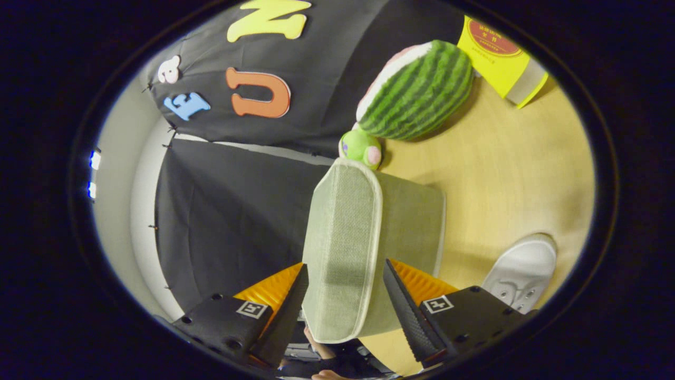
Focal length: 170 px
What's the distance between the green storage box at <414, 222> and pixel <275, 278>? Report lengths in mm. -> 153 mm
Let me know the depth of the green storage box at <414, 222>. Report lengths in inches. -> 6.9 in
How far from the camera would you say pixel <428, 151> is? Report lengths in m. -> 0.262 m
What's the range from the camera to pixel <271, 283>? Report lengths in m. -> 0.094 m
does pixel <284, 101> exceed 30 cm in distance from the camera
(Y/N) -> Y
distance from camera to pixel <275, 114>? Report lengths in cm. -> 64.0 cm
